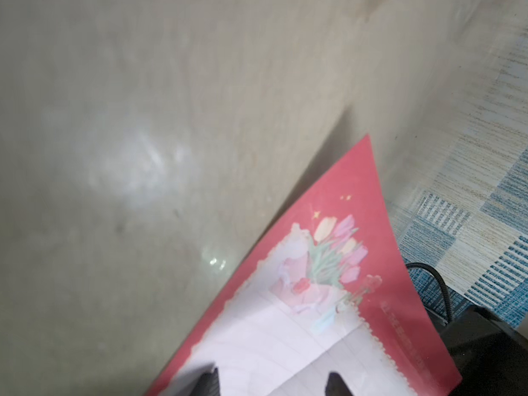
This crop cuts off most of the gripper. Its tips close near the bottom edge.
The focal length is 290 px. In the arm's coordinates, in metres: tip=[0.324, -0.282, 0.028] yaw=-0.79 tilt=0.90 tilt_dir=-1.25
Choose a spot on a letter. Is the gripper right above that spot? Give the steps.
Letter: at (298, 331)
Going straight down, the gripper lands at: (242, 364)
Gap right in the image ~ 0.022 m
Gap up in the image ~ -0.003 m
Image right, in the arm's axes = (cos(yaw), sin(yaw)) = (cos(-0.79), sin(-0.79)) = (0.704, -0.710)
Image up, in the arm's axes = (-sin(yaw), cos(yaw)) = (0.710, 0.704)
Move = gap right * image right + gap up * image up = 0.022 * (0.704, -0.710) + (-0.003) * (0.710, 0.704) = (0.013, -0.018) m
Goal = tip + move = (0.324, -0.282) + (0.013, -0.018) = (0.337, -0.300) m
Length of the move = sqrt(0.013**2 + (-0.018)**2) = 0.022 m
Lined up (within 0.02 m)? 0.022 >= 0.02, so no
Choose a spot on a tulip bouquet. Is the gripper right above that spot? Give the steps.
Tulip bouquet: at (334, 251)
Going straight down, the gripper lands at: (242, 364)
Gap right in the image ~ 0.039 m
Gap up in the image ~ 0.028 m
Image right, in the arm's axes = (cos(yaw), sin(yaw)) = (cos(-0.79), sin(-0.79)) = (0.704, -0.710)
Image up, in the arm's axes = (-sin(yaw), cos(yaw)) = (0.710, 0.704)
Move = gap right * image right + gap up * image up = 0.039 * (0.704, -0.710) + 0.028 * (0.710, 0.704) = (0.047, -0.008) m
Goal = tip + move = (0.324, -0.282) + (0.047, -0.008) = (0.371, -0.290) m
Length of the move = sqrt(0.047**2 + (-0.008)**2) = 0.048 m
Lined up (within 0.02 m)? 0.048 >= 0.02, so no
